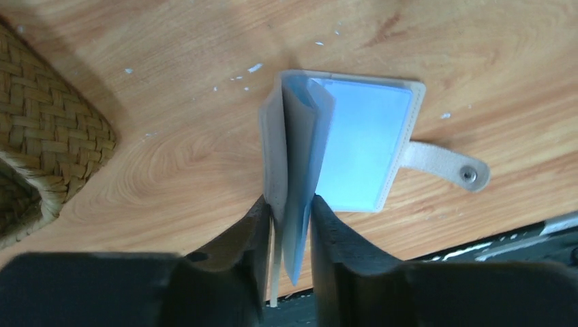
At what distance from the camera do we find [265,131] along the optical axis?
110 millimetres

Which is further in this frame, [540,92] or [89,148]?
[540,92]

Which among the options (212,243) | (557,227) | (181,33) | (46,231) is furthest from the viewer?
(557,227)

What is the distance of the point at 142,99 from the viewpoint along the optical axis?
0.172m

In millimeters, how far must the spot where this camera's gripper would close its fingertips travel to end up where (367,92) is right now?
79

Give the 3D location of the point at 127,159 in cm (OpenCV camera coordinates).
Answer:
(-11.0, -0.5, 19.4)

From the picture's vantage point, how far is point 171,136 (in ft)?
0.613

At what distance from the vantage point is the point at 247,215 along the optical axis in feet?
0.369

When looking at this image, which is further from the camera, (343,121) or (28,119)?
(343,121)

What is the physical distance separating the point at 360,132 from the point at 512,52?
3.88 inches

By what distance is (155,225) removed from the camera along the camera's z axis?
0.228 m

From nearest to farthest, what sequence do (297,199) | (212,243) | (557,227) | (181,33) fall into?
(212,243)
(297,199)
(181,33)
(557,227)

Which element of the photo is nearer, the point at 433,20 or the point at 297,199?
the point at 297,199

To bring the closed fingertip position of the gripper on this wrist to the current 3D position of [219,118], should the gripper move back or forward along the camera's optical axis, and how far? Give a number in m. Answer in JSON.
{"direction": "forward", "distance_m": 0.033}

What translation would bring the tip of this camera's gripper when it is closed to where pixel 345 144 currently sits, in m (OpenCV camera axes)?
(0.035, -0.032, 0.043)

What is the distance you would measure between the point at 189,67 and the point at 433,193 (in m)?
0.194

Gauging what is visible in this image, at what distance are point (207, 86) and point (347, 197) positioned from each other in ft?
0.402

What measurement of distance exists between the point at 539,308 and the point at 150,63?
182mm

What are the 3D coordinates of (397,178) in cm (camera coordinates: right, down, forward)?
(7.6, 0.9, 21.8)

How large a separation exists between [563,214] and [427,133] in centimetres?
16.7

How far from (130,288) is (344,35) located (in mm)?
160

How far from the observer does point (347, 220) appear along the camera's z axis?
238 mm

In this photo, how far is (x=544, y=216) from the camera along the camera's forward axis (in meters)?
0.252

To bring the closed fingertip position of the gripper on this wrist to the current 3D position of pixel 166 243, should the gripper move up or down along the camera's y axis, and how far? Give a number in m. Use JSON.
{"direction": "down", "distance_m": 0.045}

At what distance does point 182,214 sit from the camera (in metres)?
0.224

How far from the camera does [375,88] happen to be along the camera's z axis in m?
0.172

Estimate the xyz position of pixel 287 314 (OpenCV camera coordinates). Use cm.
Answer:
(-0.8, 15.5, 30.7)
